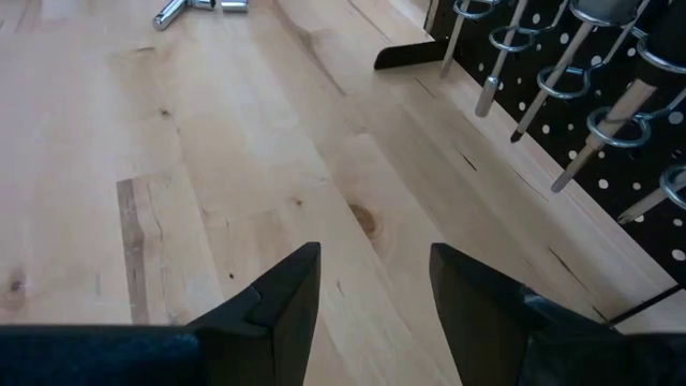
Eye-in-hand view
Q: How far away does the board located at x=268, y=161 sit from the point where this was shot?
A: 241 mm.
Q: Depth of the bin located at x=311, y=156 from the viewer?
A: No bin in view, so I can't say.
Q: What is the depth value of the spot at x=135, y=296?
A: 178 mm.
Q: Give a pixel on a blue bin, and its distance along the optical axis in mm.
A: I don't see any blue bin in this image.
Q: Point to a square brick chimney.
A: This image doesn't seem to have a square brick chimney in it.
